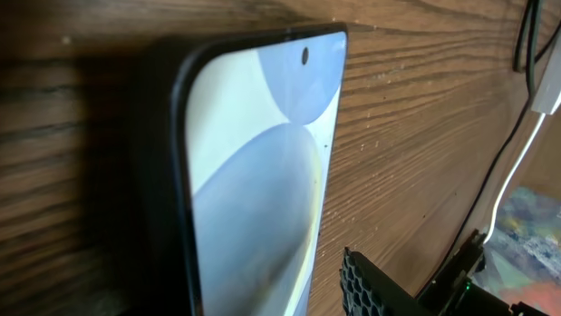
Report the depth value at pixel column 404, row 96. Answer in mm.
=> 143 millimetres
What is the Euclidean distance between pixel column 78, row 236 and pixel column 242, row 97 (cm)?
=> 4.8 centimetres
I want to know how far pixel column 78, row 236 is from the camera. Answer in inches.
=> 2.6 inches
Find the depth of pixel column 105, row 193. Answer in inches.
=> 2.6 inches
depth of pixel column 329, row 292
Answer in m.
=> 0.176 metres
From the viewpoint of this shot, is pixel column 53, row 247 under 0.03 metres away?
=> no
